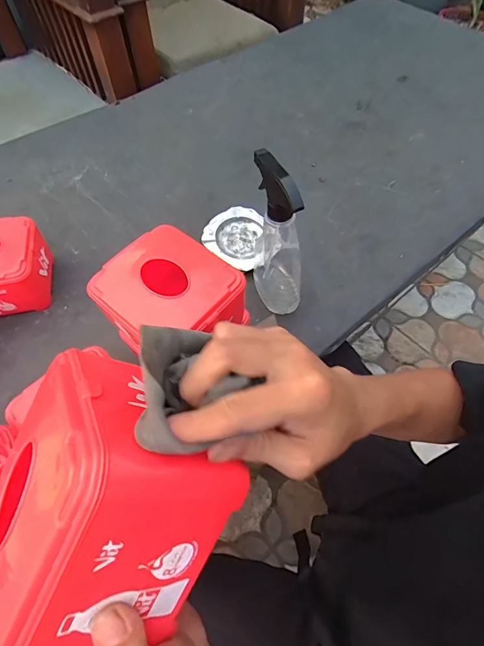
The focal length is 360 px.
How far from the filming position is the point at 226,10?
1394 millimetres

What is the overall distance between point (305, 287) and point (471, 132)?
0.557 metres

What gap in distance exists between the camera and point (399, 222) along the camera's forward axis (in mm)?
636

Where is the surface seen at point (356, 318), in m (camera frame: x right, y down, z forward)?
(0.175, -0.008, 0.556)

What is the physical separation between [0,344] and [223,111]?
64.3cm

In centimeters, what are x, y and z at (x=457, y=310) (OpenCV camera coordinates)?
(61.4, -3.9, 103.7)

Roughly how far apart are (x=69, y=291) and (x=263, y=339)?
0.467 meters

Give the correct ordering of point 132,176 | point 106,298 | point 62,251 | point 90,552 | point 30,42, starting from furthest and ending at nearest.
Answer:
point 30,42, point 132,176, point 62,251, point 106,298, point 90,552

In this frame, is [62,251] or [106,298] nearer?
[106,298]

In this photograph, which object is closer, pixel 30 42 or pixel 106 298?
pixel 106 298

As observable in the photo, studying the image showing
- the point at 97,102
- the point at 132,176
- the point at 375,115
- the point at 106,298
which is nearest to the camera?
the point at 106,298

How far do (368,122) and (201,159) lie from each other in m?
0.370

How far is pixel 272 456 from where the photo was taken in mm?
197

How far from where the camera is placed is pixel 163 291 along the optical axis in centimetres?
34.8

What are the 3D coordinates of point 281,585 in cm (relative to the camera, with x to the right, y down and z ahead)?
(5.5, 36.8, 53.5)

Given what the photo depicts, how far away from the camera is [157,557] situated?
0.580ft

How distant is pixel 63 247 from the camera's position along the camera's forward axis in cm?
60.9

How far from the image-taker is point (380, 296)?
56.9cm

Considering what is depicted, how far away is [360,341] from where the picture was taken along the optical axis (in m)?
0.976

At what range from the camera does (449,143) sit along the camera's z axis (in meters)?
0.732

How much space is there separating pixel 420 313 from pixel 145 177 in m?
0.815

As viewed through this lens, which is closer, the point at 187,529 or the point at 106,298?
the point at 187,529

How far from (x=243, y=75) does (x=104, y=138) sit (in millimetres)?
377
